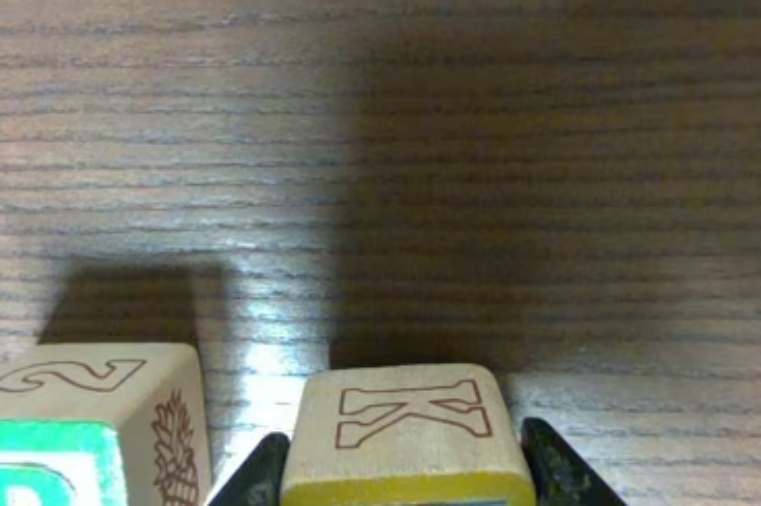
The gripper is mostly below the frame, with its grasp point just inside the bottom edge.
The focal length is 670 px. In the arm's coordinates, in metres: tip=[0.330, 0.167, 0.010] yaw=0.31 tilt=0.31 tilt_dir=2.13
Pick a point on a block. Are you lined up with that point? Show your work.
Block: at (408, 492)
Going straight down, the gripper lands at: (389, 488)
Error right in the image ≈ 0.003 m
Error up in the image ≈ 0.007 m
Image right, in the arm's axes = (cos(yaw), sin(yaw)) = (cos(0.31), sin(0.31)) = (0.952, 0.305)
Image up, in the arm's axes = (-sin(yaw), cos(yaw)) = (-0.305, 0.952)
Move = error right × image right + error up × image up = 0.003 × (0.952, 0.305) + 0.007 × (-0.305, 0.952) = (0.001, 0.008) m
Target = tip + move = (0.330, 0.167) + (0.001, 0.008) = (0.331, 0.175) m
Length of the move = √(0.001² + 0.008²) = 0.008 m
Lined up (within 0.02 m)? 0.008 < 0.02, so yes
